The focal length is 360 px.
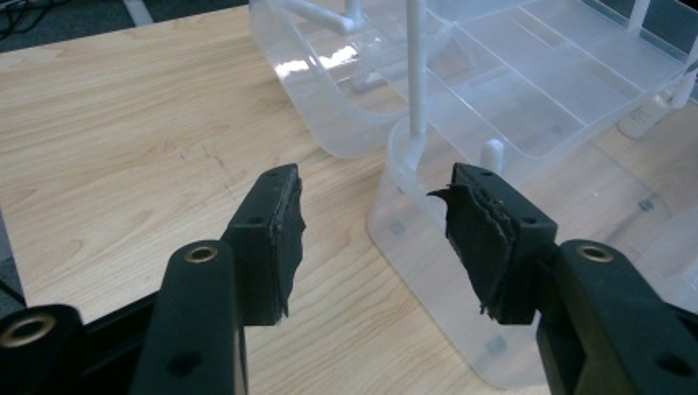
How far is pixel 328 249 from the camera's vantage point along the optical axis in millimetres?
290

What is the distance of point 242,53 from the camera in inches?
16.01

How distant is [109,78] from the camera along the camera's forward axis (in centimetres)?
35.5

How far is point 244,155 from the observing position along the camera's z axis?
0.328 m

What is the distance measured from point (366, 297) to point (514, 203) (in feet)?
0.662

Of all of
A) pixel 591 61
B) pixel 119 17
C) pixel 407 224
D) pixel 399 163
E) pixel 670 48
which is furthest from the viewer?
pixel 119 17

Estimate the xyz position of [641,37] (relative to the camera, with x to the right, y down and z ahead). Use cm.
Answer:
(27.0, -14.7, 32.5)

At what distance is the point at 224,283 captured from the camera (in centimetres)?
6.5

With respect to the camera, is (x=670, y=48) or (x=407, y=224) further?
(x=670, y=48)

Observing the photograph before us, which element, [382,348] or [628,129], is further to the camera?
[628,129]

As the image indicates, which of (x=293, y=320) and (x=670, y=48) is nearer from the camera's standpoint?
(x=293, y=320)

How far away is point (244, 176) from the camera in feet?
1.034

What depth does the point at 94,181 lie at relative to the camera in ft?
0.954

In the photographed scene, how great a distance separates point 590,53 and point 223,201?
32.5 centimetres

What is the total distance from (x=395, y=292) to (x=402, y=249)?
3.6 centimetres

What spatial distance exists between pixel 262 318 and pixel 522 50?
287 mm

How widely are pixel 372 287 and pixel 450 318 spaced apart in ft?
0.204

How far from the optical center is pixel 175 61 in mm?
382

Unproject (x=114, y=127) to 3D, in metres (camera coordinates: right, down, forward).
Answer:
(-0.212, -0.063, 0.323)

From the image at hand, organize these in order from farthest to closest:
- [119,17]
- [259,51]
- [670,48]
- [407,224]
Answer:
[119,17] > [259,51] > [670,48] > [407,224]

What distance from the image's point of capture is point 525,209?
0.085m

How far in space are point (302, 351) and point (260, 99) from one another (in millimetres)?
250

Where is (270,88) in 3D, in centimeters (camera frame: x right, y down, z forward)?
(-8.2, -11.7, 38.2)
